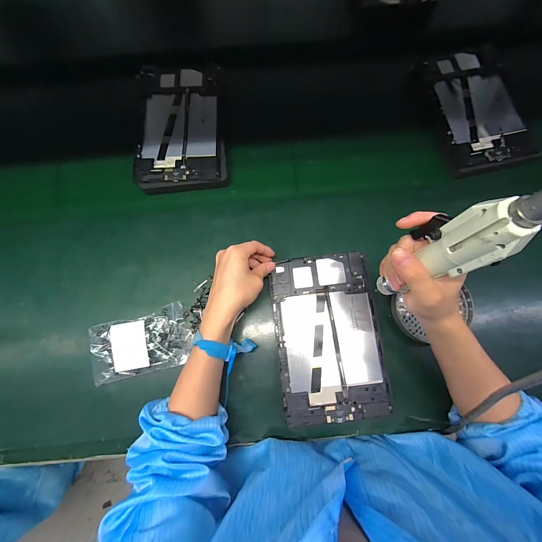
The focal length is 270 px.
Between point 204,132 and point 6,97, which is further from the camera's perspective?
point 6,97

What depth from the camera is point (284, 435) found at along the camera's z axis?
1.254 feet

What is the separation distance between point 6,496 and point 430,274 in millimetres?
955

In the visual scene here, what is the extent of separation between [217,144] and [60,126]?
0.826 m

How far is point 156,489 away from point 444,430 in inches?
14.76

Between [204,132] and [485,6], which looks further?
[485,6]

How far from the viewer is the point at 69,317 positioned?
1.475 ft

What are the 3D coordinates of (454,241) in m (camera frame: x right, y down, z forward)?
(0.146, -0.023, 0.212)

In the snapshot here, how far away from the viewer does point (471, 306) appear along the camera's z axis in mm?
401

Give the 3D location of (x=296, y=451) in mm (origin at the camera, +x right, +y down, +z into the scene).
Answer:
(33, 233, 336)

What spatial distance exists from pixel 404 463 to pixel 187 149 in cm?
57.1

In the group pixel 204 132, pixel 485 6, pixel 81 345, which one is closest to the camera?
pixel 81 345

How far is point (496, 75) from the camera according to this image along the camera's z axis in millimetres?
521

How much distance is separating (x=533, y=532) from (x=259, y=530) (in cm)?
23.6

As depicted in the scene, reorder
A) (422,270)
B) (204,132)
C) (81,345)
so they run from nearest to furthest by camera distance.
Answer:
(422,270)
(81,345)
(204,132)

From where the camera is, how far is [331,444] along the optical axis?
0.378 meters

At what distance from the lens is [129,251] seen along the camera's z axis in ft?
1.540

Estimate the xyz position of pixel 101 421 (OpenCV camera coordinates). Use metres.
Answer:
(-0.257, 0.229, 0.404)

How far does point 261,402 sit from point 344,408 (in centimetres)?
12.1

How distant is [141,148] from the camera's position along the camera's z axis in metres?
0.497

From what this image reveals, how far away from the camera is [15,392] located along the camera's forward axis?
17.08 inches

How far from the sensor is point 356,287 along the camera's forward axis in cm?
41.1
